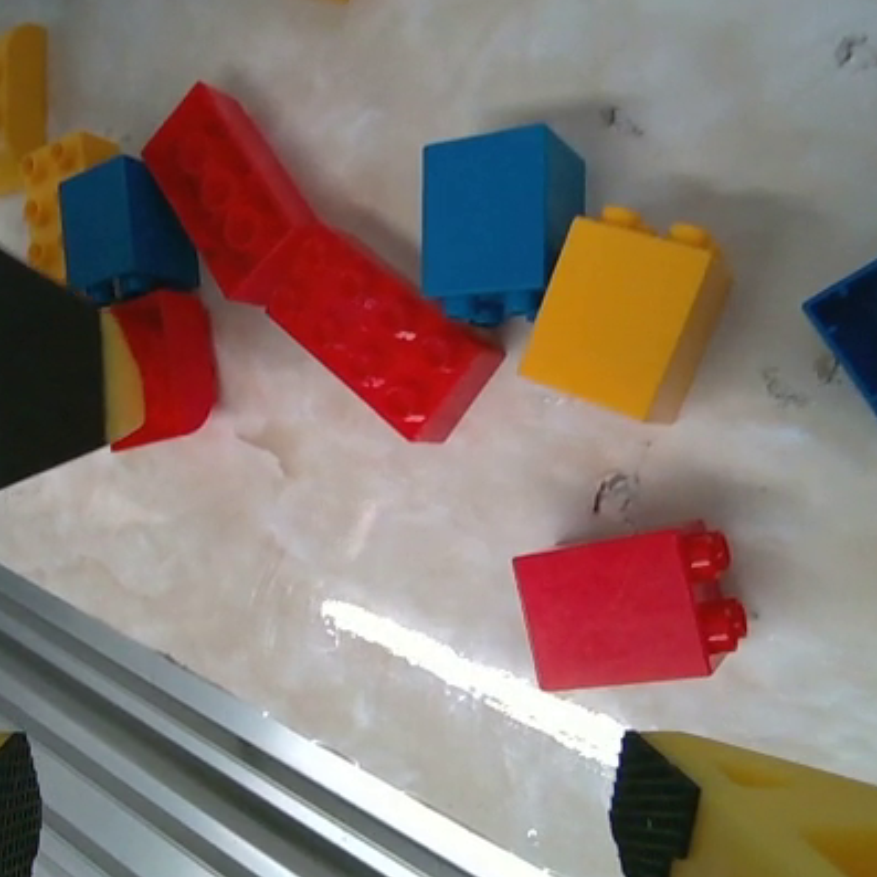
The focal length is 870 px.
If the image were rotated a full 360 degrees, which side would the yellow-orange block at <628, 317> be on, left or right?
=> right
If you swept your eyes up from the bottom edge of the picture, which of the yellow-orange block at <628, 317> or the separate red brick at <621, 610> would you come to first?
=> the separate red brick
